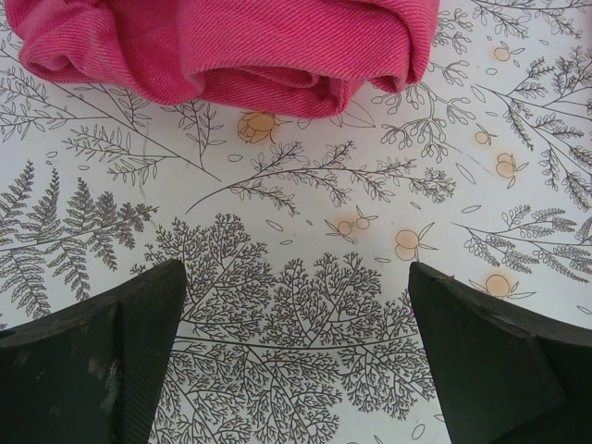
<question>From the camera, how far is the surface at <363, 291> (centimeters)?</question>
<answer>Roughly 17 cm.</answer>
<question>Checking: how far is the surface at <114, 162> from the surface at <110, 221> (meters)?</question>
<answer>About 0.03 m apart.</answer>
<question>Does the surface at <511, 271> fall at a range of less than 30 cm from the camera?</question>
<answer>yep</answer>
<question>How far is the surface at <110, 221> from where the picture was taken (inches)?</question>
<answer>The camera is 7 in from the surface at <110, 221>.</answer>
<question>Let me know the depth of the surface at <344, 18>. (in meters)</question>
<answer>Roughly 0.14 m from the viewpoint.</answer>
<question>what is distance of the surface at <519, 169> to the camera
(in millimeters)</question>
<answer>The surface at <519, 169> sits about 185 mm away.</answer>
